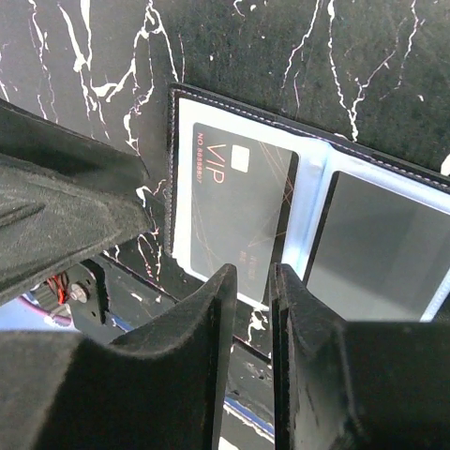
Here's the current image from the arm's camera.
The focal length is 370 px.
The card holder seen at <335, 187> is out of line with the gripper, and to fix that it must be moved in the image to the left.
The photo shows the black VIP card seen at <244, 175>, relative to the card holder seen at <335, 187>, on the left.
